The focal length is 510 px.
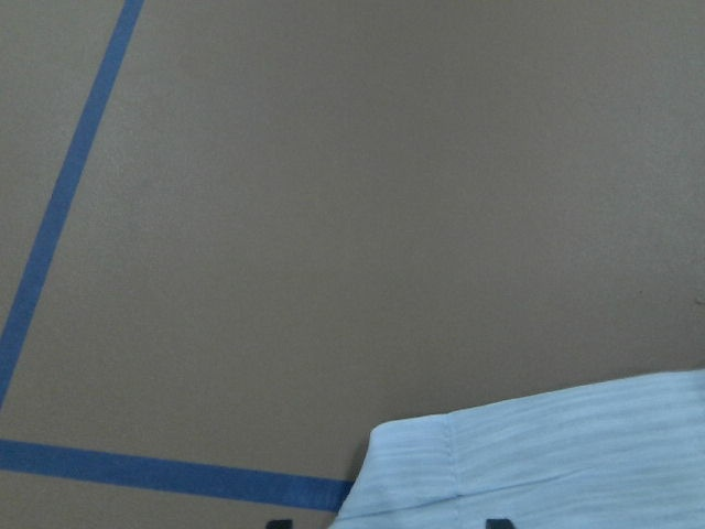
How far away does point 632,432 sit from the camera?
6.79 inches

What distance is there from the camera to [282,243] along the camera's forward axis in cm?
20.9

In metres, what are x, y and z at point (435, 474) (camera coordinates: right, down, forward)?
(0.027, 0.069, 0.170)

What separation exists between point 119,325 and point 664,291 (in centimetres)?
20.9

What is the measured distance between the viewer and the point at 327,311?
0.197 m

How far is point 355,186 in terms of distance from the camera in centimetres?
21.7

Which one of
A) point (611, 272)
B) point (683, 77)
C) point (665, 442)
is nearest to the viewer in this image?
point (665, 442)

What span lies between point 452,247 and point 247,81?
0.126 metres

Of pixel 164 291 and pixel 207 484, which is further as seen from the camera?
pixel 164 291

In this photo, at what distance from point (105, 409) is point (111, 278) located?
0.052 m

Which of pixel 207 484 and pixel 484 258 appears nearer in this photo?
pixel 207 484

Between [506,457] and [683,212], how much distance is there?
123 millimetres

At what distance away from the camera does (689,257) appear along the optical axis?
19.7 centimetres

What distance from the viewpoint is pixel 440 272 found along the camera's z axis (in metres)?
0.200

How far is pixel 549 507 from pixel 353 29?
0.726ft

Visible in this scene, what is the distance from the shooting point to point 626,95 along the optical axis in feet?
0.745

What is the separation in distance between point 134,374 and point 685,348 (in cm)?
20.2

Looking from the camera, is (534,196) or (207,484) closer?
(207,484)

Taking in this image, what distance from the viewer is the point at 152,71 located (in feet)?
0.811

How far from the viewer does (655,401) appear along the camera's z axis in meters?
0.176

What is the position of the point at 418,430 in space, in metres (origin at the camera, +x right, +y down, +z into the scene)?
(0.022, 0.056, 0.175)

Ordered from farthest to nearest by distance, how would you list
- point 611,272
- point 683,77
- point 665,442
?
point 683,77
point 611,272
point 665,442

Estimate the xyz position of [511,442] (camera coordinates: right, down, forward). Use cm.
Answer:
(5.4, 5.9, 17.4)
